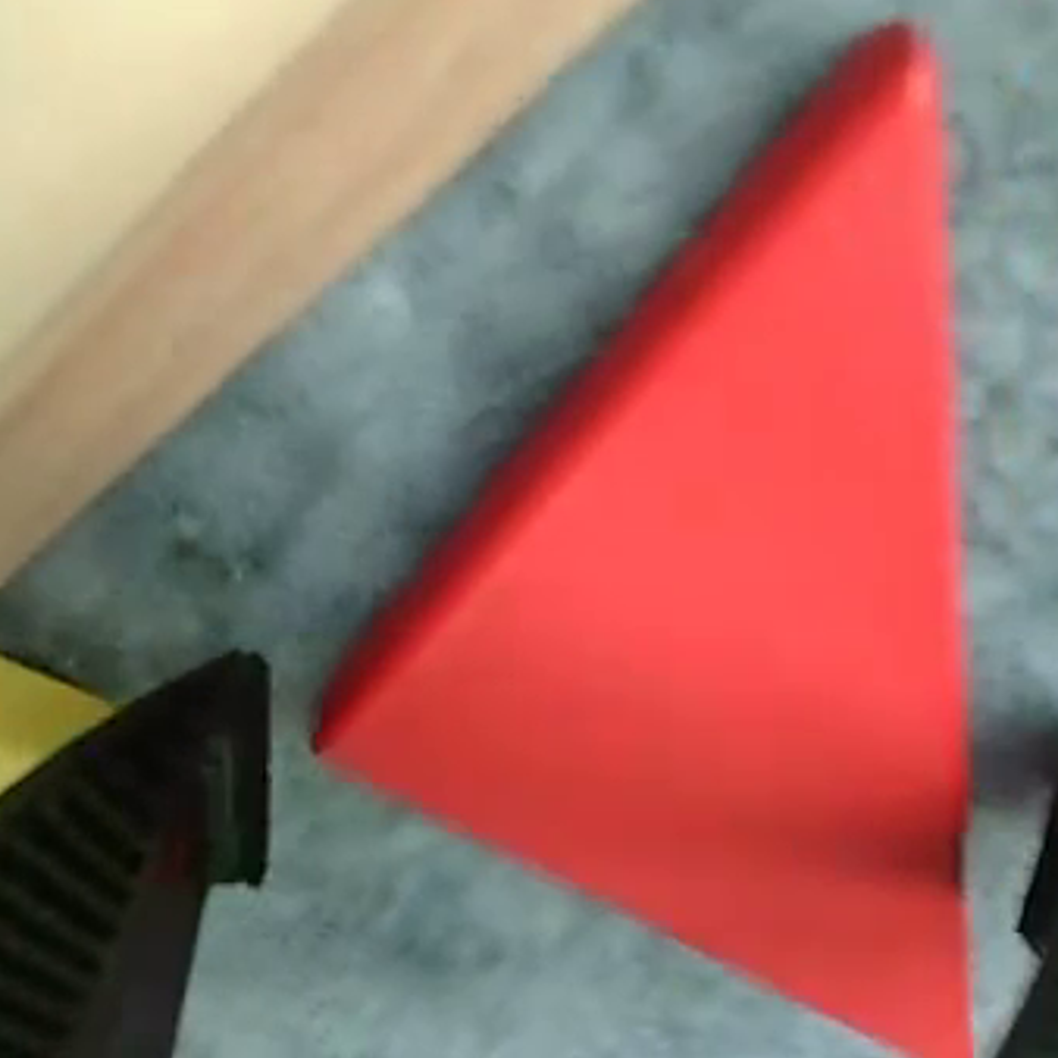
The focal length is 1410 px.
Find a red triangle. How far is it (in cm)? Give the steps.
Location: (668, 674)
Edges: (436, 558), (958, 548)
Size in the image = sqrt((958 - 436)^2 + (558 - 548)^2) = 522 px
True size ≈ 3.6 cm
Distance from the camera = focal length * true size / size in the image = 1410 * 3.6 / 522 = 9.7 cm
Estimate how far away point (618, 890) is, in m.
0.12
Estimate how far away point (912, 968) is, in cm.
11.7
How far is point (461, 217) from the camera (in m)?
0.09
